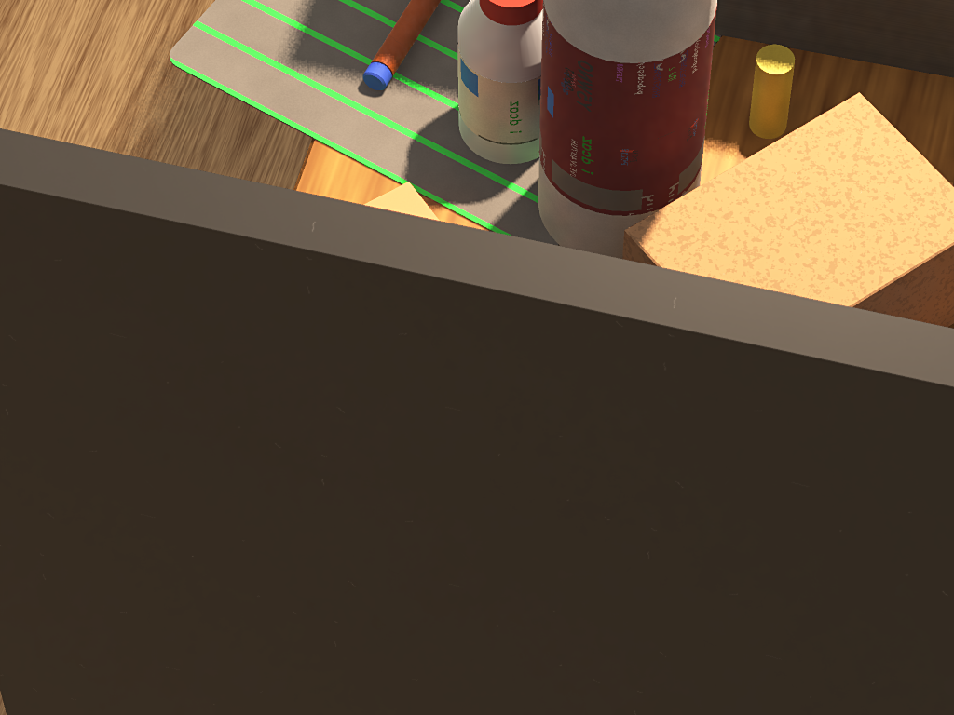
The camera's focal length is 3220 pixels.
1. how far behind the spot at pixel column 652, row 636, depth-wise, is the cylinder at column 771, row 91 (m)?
Looks like 0.44 meters.
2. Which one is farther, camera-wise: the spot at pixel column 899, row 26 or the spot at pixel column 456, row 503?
My answer is the spot at pixel column 899, row 26.
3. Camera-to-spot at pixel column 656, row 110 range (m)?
It's roughly 1.41 meters from the lens.
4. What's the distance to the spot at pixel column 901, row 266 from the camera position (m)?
About 1.42 meters.
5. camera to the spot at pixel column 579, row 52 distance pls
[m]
That's 1.39 meters.
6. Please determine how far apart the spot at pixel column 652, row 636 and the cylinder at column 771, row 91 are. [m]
That's roughly 0.50 meters.
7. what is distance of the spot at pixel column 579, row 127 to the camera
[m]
1.43 meters from the camera.
